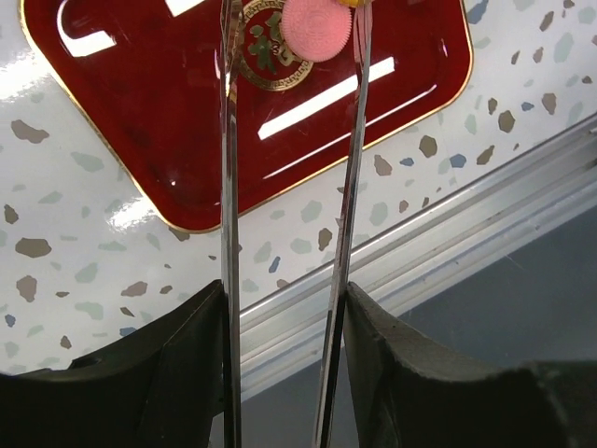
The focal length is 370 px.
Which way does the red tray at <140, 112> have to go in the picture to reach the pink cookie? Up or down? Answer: up
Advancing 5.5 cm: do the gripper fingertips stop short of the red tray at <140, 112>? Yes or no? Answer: yes
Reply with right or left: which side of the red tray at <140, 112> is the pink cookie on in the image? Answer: right
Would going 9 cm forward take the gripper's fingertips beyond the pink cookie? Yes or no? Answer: no
